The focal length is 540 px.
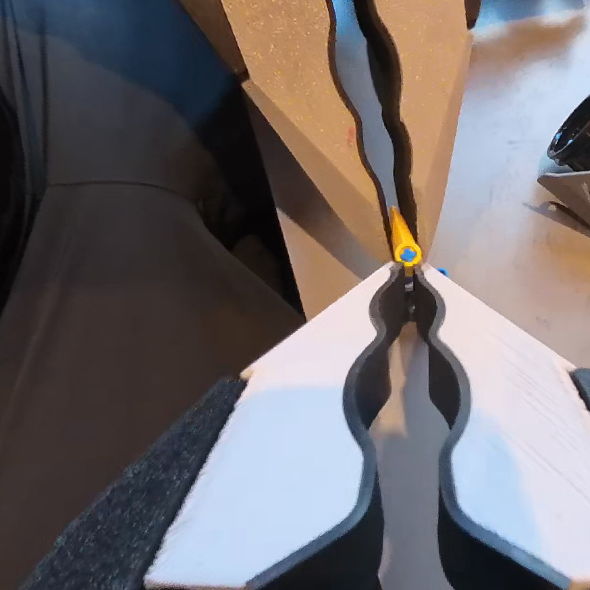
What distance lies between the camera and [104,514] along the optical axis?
0.253 ft

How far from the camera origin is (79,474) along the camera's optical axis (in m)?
0.284

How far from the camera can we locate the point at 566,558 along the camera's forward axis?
0.059 metres

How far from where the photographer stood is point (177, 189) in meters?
0.378

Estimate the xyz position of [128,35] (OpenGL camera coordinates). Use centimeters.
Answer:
(-10.2, 17.4, -41.2)

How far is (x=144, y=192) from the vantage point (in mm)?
366

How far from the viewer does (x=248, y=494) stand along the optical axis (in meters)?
0.076

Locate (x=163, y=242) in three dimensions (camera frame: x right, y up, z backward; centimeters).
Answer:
(-7.0, 3.0, -34.8)

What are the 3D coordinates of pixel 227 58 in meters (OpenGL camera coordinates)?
(-0.013, 0.057, -0.142)

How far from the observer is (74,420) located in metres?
0.296

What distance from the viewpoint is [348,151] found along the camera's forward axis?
148 millimetres

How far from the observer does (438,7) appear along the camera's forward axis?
138 millimetres
